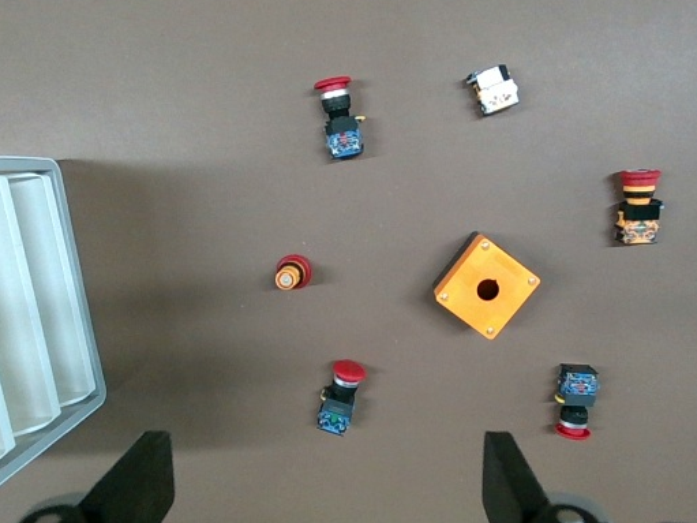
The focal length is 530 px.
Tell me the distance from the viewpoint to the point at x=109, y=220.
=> 59.8 centimeters
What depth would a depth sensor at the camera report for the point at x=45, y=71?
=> 57.6 centimeters
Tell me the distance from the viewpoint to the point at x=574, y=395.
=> 56.0 centimeters
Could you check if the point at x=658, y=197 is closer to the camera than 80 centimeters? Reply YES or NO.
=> YES
